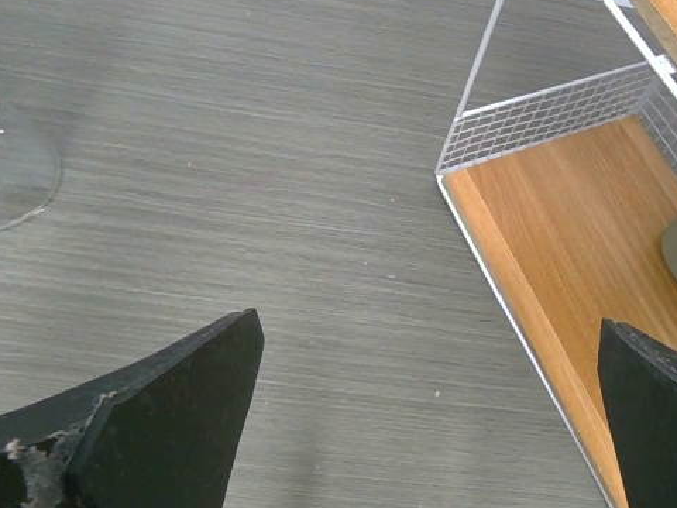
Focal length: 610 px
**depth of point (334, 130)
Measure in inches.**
19.7 inches.

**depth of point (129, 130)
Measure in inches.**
19.5 inches.

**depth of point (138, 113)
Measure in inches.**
19.8 inches.

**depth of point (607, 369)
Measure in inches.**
5.2 inches.

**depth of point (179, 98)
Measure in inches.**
20.1 inches.

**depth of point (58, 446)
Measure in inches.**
3.1 inches.

